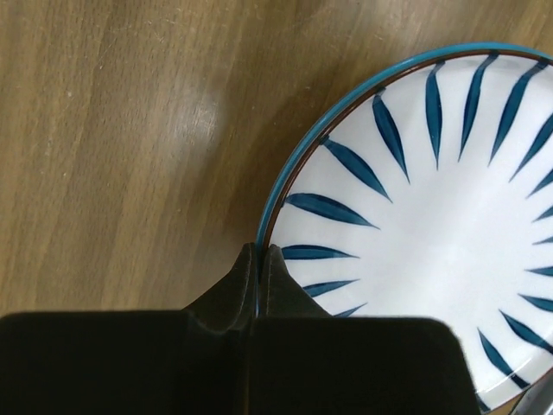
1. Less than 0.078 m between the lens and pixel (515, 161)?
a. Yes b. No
b. No
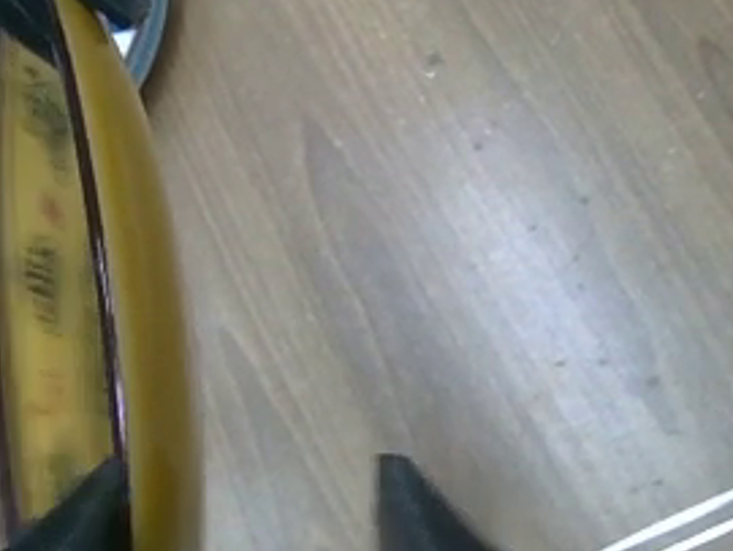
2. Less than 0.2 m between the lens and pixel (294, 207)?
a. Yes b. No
b. No
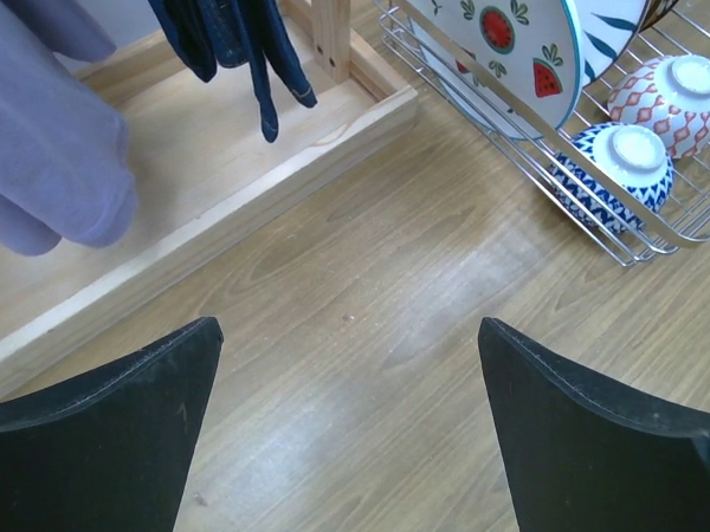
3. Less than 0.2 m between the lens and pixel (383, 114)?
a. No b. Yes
a. No
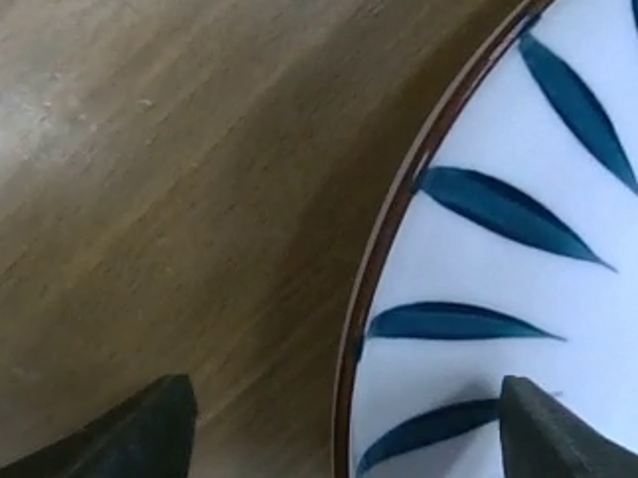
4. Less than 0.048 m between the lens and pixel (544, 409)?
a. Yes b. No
b. No
